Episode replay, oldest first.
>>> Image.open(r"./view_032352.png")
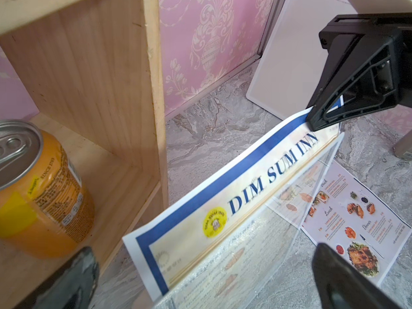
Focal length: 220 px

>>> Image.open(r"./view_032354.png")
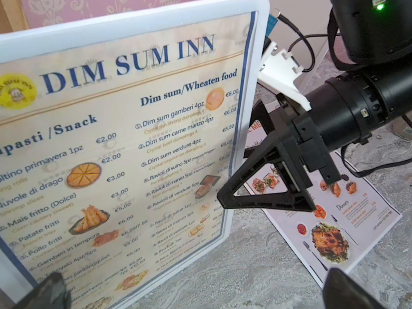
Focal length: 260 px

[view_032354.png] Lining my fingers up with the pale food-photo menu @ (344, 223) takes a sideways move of 24 cm to the right.
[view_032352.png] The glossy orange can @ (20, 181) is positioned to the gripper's left.
